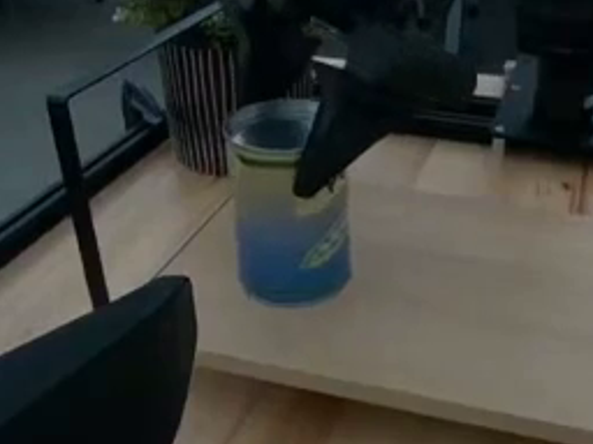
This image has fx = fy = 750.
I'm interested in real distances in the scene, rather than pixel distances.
The vector from point (22,442) to point (529,181) has a length of 600mm.
From the viewpoint of this photo, the shelf seen at (589,313) is 404mm away.
Between point (22,442) and point (251,183), the nearer to the camera turns out to be point (22,442).
Of point (28,119) and point (230,336), the shallower in depth is point (230,336).
Measured in 3D, the distance from the shelf seen at (589,313) to point (536,195) is 216mm.
As the crow flies, point (445,334) to point (251,183) is 131mm.
